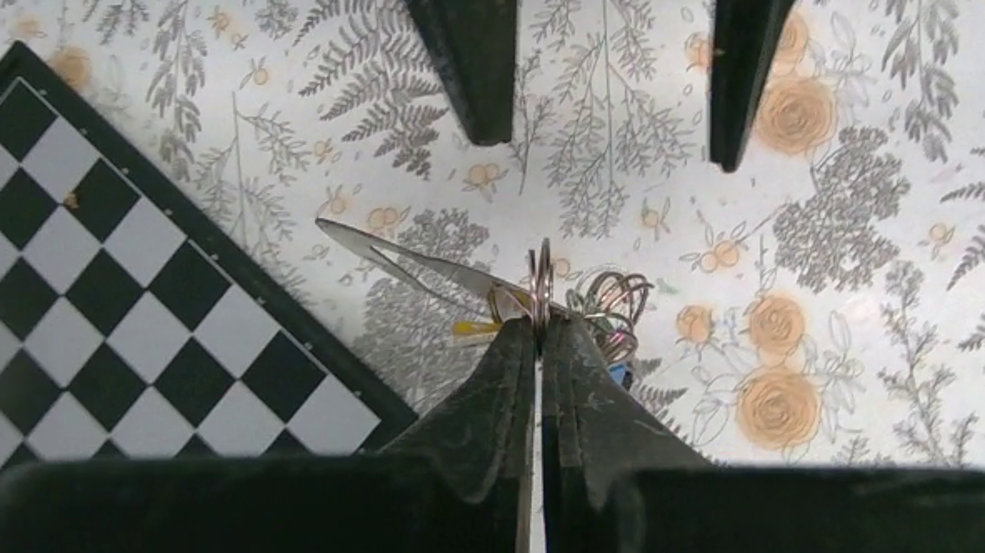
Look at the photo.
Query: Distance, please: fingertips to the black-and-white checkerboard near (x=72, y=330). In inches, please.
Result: The distance from the fingertips to the black-and-white checkerboard is 13.9 inches.
